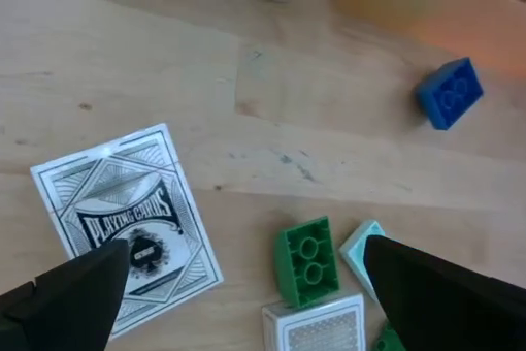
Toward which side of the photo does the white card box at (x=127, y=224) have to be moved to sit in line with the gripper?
right
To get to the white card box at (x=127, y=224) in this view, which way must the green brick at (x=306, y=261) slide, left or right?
left
